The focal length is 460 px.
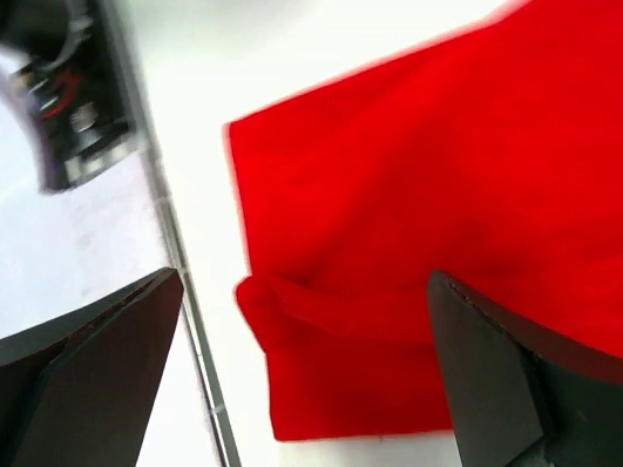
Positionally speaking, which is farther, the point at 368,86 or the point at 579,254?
the point at 368,86

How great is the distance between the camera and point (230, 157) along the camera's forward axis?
290mm

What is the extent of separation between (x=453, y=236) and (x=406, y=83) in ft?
0.273

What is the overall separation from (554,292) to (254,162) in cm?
17.7

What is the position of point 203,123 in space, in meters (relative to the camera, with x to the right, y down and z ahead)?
(-0.073, -0.075, 0.313)

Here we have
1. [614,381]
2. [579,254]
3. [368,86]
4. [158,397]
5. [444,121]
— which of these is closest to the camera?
[614,381]

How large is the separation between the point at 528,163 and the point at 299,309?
13.2cm

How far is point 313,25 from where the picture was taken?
0.272m

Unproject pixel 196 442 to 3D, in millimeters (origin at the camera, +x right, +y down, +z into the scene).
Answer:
(-76, 139, 307)

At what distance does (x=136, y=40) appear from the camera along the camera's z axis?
1.138 ft

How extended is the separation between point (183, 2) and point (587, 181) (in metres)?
0.285

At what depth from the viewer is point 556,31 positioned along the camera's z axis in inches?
7.95

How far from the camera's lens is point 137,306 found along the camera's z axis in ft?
0.382

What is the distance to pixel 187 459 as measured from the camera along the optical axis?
0.311 meters

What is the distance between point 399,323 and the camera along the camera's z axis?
0.751 ft

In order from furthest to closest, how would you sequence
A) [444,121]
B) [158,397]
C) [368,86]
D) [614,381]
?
[158,397] → [368,86] → [444,121] → [614,381]

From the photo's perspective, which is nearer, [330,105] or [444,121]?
[444,121]

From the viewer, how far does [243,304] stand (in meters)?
0.268

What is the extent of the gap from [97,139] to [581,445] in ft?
1.219

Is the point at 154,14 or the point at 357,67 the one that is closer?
the point at 357,67

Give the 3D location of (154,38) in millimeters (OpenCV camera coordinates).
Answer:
(-116, -144, 338)

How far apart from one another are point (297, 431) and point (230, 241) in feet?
0.403

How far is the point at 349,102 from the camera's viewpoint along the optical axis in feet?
0.836
